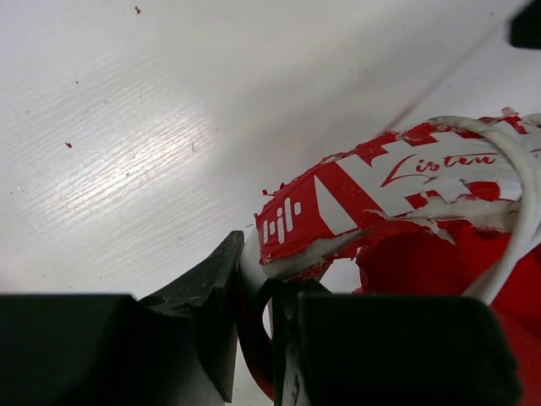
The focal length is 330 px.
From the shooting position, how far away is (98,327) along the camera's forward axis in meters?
0.03

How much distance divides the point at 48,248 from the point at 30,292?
0.04 meters

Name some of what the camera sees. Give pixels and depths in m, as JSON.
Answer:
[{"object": "bright red headphones", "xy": [406, 203], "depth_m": 0.075}]

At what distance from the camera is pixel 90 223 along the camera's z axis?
0.26m

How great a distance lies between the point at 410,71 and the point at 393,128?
0.05m

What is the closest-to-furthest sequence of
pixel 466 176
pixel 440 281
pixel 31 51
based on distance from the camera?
pixel 466 176 → pixel 440 281 → pixel 31 51

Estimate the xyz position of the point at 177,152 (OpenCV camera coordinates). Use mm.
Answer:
(-73, -42, 260)

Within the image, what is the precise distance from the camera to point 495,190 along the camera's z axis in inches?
2.87

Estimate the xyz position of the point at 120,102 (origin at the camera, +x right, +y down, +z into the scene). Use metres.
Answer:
(-0.112, -0.077, 0.246)

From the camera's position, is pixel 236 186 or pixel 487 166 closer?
pixel 487 166

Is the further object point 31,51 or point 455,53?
point 455,53

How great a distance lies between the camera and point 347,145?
0.909 ft

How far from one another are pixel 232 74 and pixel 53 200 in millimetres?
169

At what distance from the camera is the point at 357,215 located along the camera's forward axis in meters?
0.08

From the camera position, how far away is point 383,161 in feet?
0.28

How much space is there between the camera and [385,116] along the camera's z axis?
276 mm

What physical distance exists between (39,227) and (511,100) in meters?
0.41

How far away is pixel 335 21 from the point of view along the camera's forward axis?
25.3 centimetres
